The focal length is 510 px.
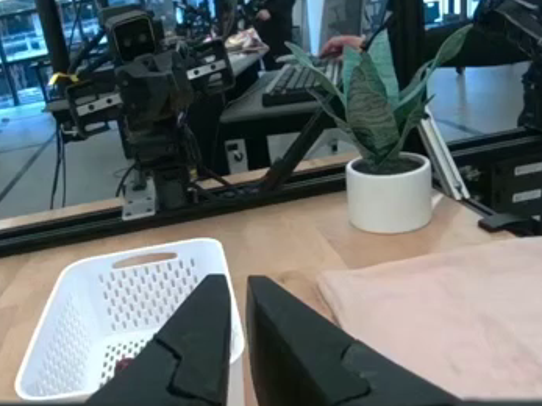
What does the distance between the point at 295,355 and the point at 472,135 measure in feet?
2.91

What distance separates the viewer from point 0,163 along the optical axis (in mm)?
4352

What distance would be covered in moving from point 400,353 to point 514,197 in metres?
0.53

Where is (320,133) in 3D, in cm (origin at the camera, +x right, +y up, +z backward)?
(6.8, 10.0, -75.2)

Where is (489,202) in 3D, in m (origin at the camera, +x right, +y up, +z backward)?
(0.337, 0.000, -0.850)

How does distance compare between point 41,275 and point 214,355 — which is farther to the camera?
point 41,275

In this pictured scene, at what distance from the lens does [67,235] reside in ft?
2.35

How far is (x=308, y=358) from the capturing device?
0.07m

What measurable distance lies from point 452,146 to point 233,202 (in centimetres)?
36.6

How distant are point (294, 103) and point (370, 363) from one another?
1.04 m

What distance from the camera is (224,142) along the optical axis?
3.665 feet

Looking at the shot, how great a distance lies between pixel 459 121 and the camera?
351.2 centimetres

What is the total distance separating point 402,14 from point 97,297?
0.53 m

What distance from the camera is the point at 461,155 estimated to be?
0.82 m

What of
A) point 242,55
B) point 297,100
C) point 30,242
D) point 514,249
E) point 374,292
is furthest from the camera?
point 242,55

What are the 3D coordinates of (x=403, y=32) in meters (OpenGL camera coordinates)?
(0.172, 0.227, -0.708)

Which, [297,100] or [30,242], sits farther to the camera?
[297,100]

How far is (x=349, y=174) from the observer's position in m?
0.65

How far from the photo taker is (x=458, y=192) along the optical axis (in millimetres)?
704

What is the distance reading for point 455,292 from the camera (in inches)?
19.43

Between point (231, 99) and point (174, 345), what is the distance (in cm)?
120.1

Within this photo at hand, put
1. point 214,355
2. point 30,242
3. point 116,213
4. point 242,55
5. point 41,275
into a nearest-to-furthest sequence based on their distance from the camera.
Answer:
point 214,355 < point 41,275 < point 30,242 < point 116,213 < point 242,55
